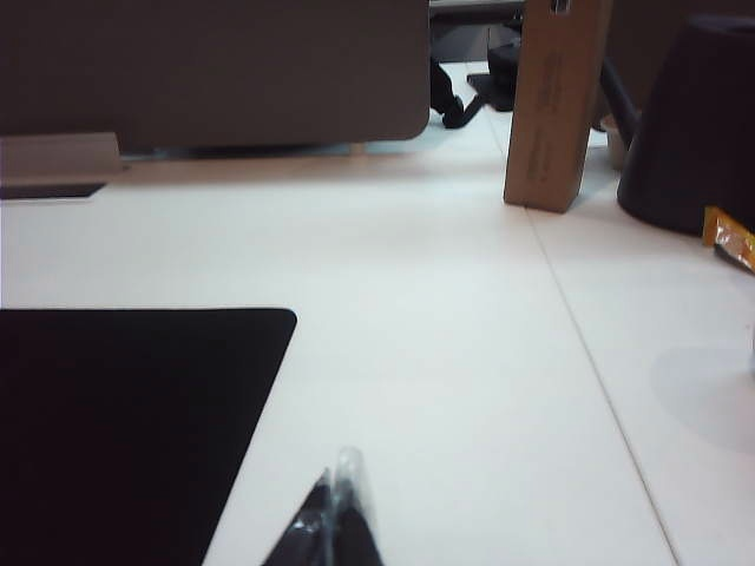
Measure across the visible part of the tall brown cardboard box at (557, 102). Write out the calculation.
Actual size ≈ 7.2 cm
Opposite edges: (515, 98), (593, 107)
Size in pixels = √((593 − 515)² + (107 − 98)²) = 79 px
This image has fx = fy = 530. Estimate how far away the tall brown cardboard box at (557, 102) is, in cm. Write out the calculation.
Depth = focal length × actual size / size in pixels = 530 × 7.2 / 79 = 48.3 cm
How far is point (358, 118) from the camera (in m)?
0.717
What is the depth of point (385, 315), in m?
0.409
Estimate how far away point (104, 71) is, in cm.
69.9
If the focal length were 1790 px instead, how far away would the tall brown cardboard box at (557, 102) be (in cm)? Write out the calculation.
Depth = focal length × actual size / size in pixels = 1790 × 7.2 / 79 = 163.1 cm
